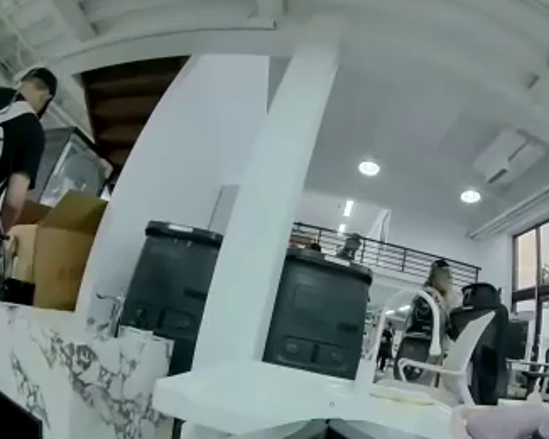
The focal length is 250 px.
What's the depth of the spot at pixel (411, 233) in this frame?
a. 11.03 m b. 5.78 m
b.
Could you estimate how far the spot at pixel (375, 144) is from the camera?
a. 8.11 m b. 5.27 m c. 3.43 m d. 12.47 m
b.
Camera-to-spot at pixel (548, 296) range?
a. 3.48 m b. 1.59 m
a.
What's the distance between the spot at pixel (125, 181) and the spot at pixel (245, 308)?
a. 0.32 m b. 0.16 m c. 1.18 m d. 0.61 m
c.
What's the z-distance of the spot at pixel (115, 240) from the camera?
a. 2.48 m b. 1.39 m
b.
Verify: the spot at pixel (539, 323) has smaller depth from the camera than the spot at pixel (245, 308).
a. Yes b. No
b.
Can you tell how far the spot at pixel (125, 181) is from the camera?
a. 1.53 m b. 2.60 m c. 4.41 m
a.
The spot at pixel (548, 296) to the spot at pixel (375, 144), how far?
a. 5.15 m b. 7.67 m
a.
